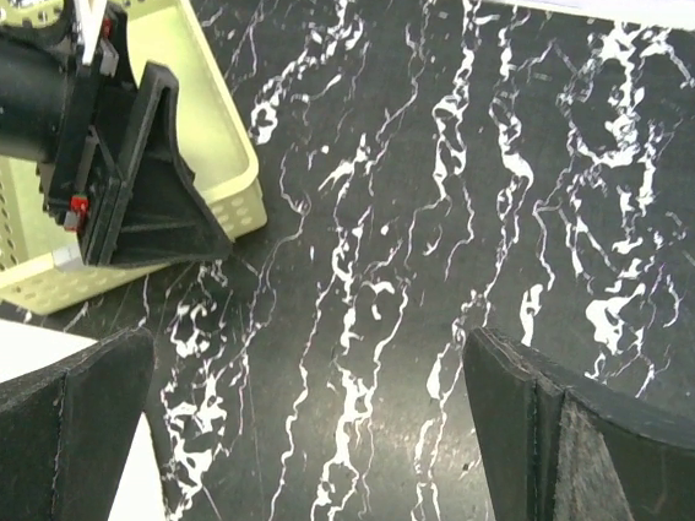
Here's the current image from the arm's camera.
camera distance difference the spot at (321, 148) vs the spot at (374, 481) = 10.4 cm
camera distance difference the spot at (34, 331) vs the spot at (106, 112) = 14.4 cm
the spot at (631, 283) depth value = 39.0 cm
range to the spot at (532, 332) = 38.0 cm
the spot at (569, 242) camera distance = 40.6 cm
